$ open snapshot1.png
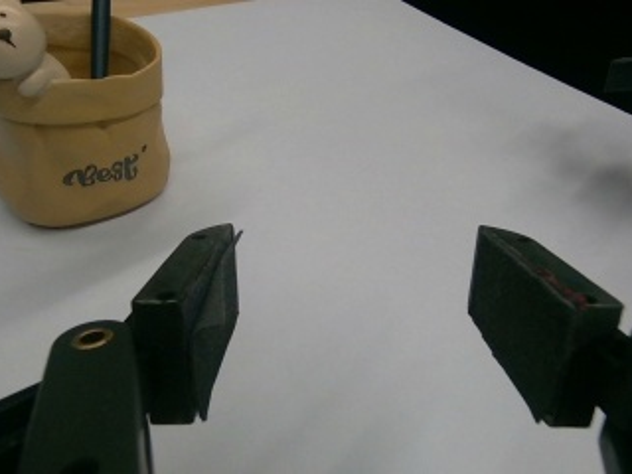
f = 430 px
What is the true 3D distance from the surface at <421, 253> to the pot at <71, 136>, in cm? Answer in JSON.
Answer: {"estimate_cm": 19.1}
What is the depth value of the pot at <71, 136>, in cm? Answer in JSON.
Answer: {"estimate_cm": 17.9}
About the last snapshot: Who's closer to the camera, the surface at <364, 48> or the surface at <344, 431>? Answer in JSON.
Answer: {"estimate": "surface at <344, 431>"}
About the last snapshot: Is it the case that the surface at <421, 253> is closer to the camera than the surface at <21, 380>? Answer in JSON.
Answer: {"estimate": false}
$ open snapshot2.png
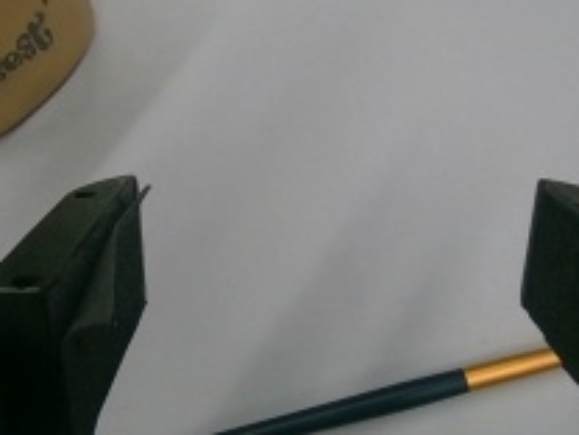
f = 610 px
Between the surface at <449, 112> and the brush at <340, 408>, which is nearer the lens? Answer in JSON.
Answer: {"estimate": "brush at <340, 408>"}
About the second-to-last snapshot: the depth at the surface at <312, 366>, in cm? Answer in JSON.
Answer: {"estimate_cm": 19.1}
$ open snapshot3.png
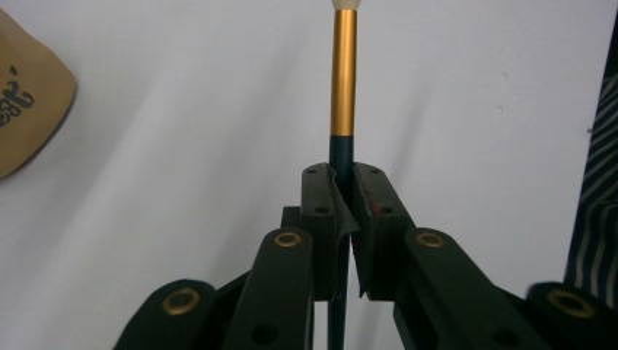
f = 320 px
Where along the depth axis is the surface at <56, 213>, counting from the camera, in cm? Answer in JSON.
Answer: {"estimate_cm": 16.1}
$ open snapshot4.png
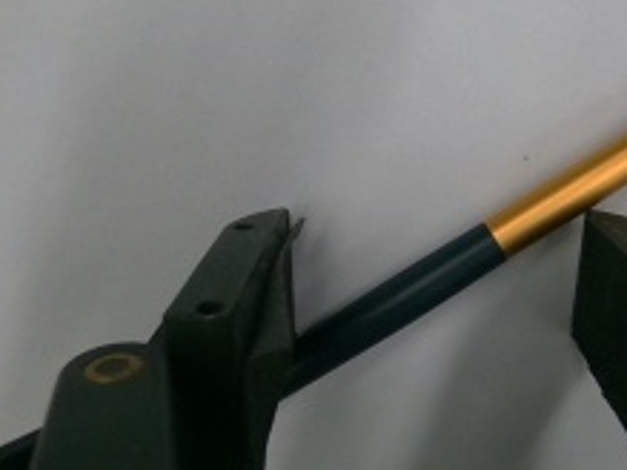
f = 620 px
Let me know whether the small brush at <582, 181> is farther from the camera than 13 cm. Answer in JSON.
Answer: {"estimate": false}
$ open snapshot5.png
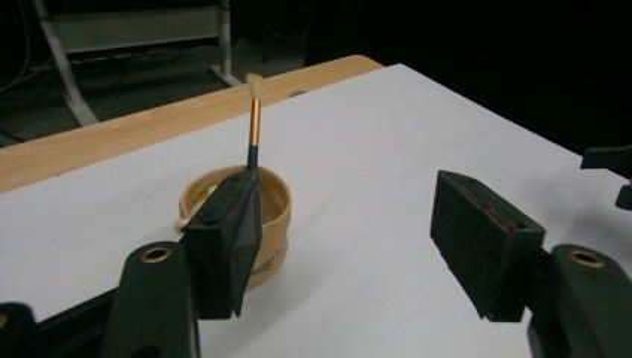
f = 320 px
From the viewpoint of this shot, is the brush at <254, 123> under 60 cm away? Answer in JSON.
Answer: {"estimate": true}
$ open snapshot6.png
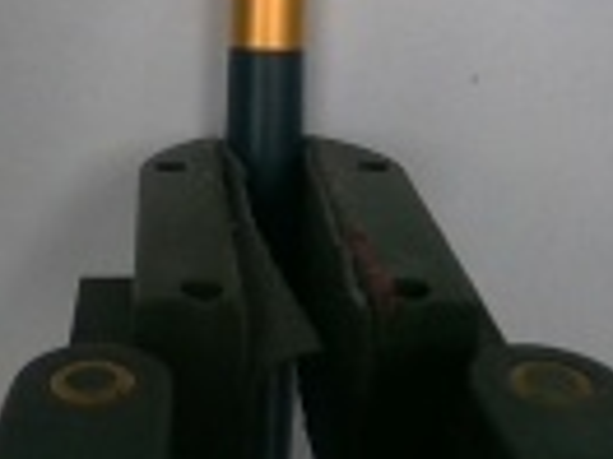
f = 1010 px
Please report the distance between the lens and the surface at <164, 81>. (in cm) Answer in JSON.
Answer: {"estimate_cm": 10.3}
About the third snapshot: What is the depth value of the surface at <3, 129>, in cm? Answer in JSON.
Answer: {"estimate_cm": 14.1}
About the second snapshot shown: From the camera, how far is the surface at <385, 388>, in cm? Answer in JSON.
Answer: {"estimate_cm": 18.7}
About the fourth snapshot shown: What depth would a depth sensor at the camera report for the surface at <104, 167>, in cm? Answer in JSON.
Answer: {"estimate_cm": 10.9}
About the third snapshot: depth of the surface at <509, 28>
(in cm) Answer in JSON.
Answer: {"estimate_cm": 20.1}
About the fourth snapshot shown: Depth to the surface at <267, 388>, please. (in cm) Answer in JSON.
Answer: {"estimate_cm": 7.5}
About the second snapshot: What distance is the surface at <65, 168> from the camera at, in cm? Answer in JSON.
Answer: {"estimate_cm": 21.3}
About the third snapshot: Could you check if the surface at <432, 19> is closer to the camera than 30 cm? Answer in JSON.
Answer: {"estimate": true}
